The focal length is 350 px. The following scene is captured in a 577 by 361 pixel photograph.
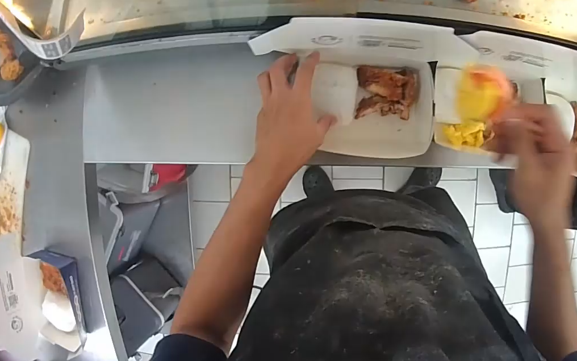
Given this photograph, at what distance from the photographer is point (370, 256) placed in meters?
0.34

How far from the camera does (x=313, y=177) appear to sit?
129.0cm

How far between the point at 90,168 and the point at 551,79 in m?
0.85

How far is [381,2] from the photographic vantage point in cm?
36.3

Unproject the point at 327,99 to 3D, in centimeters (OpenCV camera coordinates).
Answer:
(5.1, -11.0, 46.2)

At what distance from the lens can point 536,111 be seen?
0.877ft

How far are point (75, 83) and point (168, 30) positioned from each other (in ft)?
0.96

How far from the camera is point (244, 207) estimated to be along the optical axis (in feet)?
1.32

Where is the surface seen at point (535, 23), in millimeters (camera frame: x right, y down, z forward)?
(320, -210, 343)

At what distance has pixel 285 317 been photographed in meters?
0.28

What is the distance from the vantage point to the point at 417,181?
1216mm

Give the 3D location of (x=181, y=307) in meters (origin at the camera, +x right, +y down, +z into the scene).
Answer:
(-0.130, 0.147, 0.381)

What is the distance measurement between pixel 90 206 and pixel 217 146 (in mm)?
292

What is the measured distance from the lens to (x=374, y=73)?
0.48 metres

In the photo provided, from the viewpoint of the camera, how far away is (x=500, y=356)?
0.18 metres
